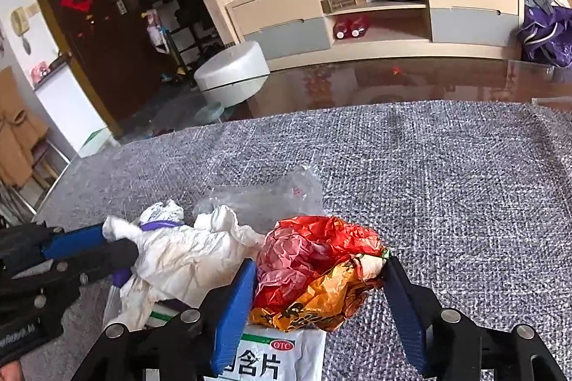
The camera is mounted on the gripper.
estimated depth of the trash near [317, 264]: 4.3 inches
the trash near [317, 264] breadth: 2.0 inches
